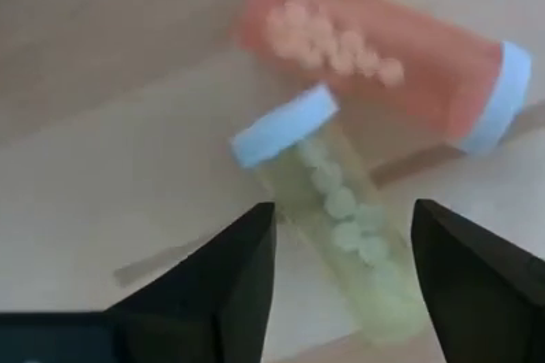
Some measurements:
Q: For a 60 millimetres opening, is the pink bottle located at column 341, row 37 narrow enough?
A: Yes
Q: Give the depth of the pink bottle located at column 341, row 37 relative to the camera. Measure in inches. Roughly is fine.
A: 4 inches
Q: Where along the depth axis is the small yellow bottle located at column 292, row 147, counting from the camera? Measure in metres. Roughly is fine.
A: 0.11 metres
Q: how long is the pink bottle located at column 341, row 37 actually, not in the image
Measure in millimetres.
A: 70 millimetres
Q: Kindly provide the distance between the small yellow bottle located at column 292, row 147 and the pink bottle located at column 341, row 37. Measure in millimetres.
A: 29 millimetres
